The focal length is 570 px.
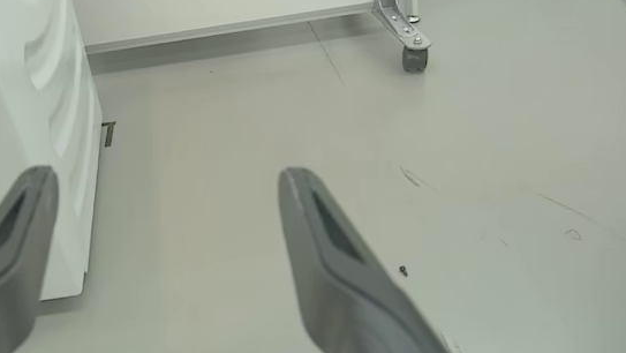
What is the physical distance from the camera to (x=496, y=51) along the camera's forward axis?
1201mm

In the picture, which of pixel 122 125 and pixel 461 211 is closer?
pixel 461 211

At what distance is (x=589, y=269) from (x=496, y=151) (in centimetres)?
24.2

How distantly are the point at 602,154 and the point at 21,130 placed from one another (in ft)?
2.630

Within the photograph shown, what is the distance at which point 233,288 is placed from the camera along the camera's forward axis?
2.353 feet

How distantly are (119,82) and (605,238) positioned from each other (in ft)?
2.821

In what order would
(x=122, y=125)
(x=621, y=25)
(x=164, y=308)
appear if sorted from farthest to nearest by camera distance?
(x=621, y=25), (x=122, y=125), (x=164, y=308)

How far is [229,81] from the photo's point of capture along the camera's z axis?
1146mm

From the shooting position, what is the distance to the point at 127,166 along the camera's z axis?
3.023 ft

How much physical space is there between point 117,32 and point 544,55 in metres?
0.797

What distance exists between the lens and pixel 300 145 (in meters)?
0.964

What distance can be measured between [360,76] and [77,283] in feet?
2.278

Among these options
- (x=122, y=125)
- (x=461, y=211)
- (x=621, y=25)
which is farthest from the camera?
(x=621, y=25)

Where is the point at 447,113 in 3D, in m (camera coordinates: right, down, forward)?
(0.210, -0.105, 1.032)

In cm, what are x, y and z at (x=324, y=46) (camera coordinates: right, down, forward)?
(2.0, -27.4, 125.1)

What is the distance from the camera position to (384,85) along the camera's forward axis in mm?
1115

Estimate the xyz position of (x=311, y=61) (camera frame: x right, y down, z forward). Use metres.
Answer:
(-0.006, -0.234, 1.200)

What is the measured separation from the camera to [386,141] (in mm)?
974

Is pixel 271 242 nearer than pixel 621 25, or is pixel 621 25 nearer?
pixel 271 242

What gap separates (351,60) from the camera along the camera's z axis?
119.4 centimetres

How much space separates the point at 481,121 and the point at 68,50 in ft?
2.148

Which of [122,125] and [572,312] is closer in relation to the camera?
[572,312]

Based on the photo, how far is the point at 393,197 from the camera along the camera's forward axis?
0.866 m
